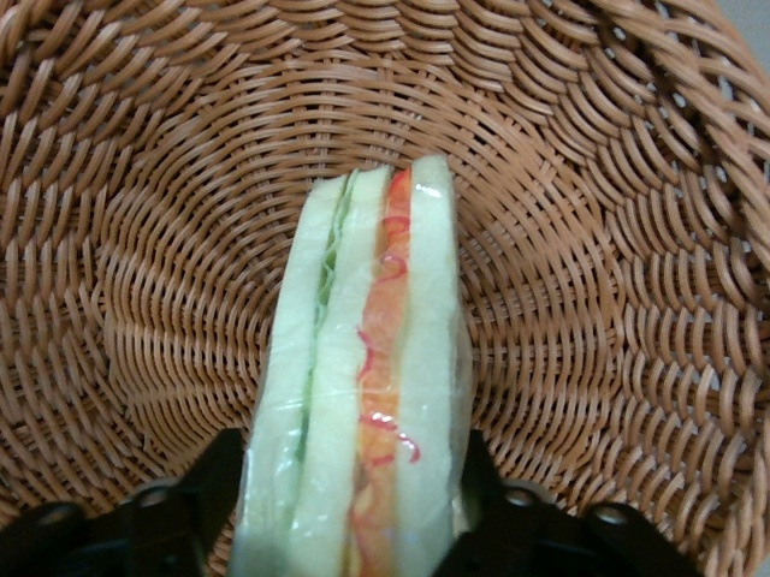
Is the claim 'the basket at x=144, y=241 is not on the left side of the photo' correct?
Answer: no
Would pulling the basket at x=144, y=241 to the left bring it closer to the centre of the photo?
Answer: no
